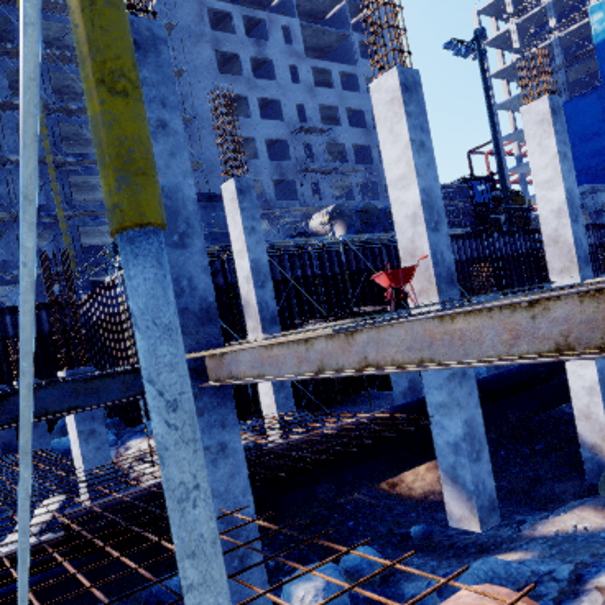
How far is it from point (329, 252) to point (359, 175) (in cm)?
4084

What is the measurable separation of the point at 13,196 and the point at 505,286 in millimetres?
32370

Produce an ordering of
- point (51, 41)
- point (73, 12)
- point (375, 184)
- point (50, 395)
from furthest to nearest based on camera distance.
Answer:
point (375, 184)
point (51, 41)
point (50, 395)
point (73, 12)

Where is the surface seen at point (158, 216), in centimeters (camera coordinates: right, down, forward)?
(-23, -13, 80)

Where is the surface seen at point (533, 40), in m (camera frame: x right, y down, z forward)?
(24.60, -28.56, 66.83)

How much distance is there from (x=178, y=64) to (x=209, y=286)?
46.7 m

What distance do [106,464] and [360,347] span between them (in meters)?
7.31

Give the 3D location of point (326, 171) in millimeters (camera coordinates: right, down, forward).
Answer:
(1889, -13052, 56359)

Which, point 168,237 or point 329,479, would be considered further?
point 329,479

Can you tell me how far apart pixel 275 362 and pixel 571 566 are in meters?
5.60

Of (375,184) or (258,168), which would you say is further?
(375,184)

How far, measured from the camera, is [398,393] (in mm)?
16645

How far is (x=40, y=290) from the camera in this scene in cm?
3585

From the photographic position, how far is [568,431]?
15.4 m

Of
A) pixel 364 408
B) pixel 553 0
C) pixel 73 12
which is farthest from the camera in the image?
pixel 553 0

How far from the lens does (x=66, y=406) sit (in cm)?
532

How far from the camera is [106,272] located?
3675 cm

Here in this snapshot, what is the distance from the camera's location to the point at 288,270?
19.9 meters

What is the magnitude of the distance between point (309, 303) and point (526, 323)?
17082mm

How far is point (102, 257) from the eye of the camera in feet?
130

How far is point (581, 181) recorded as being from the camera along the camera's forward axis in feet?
211

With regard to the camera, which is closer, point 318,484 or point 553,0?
point 318,484

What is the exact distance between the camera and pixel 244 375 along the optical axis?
569 centimetres
